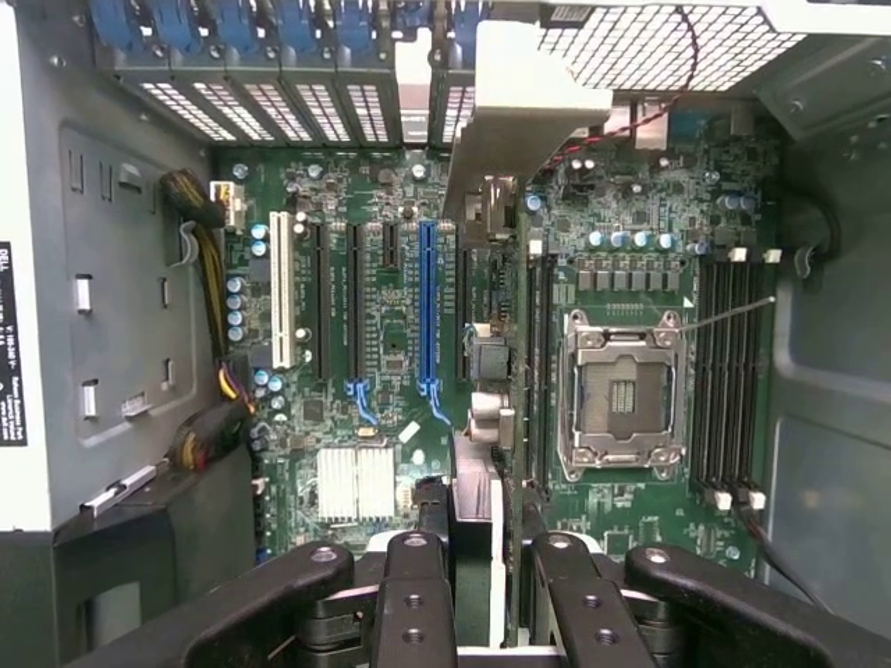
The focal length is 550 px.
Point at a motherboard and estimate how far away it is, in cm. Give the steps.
Position in the image: (366, 312)
Opposite edges: (228, 324), (767, 343)
Apparent size = √((767 - 228)² + (343 - 324)²) = 539 px
Actual size ≈ 31.8 cm
Depth = focal length · actual size / apparent size = 550 · 31.8 / 539 = 32.4 cm
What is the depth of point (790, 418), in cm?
31.5
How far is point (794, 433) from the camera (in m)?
0.31
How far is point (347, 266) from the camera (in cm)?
31.2
